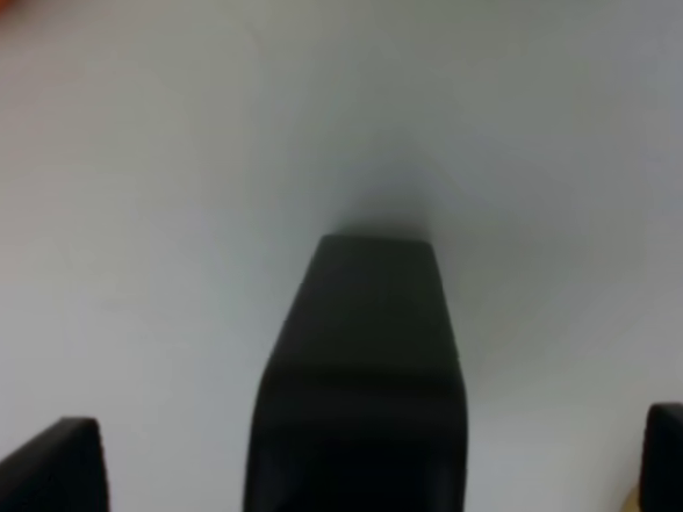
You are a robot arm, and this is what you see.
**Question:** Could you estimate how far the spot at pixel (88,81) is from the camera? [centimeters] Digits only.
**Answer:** 20.9

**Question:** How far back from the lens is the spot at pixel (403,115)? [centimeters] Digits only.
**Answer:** 21.0

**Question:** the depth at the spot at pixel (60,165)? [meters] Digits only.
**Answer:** 0.214

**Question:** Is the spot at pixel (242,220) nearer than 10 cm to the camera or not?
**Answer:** No

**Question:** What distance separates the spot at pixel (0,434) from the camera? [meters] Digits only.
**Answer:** 0.235

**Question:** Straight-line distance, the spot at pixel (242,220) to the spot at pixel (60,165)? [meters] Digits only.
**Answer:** 0.055

